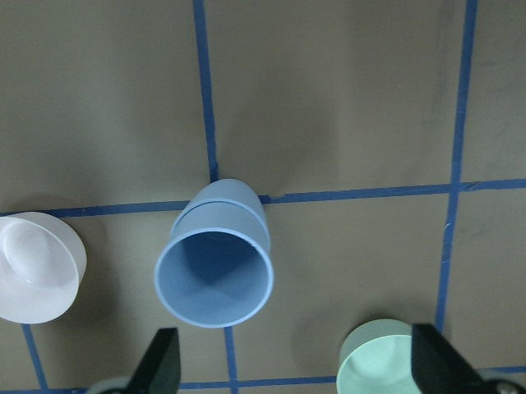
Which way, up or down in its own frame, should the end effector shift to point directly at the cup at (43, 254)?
down
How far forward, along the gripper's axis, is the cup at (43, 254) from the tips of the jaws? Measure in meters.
0.245
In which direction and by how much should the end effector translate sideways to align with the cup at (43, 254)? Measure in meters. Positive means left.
0.252
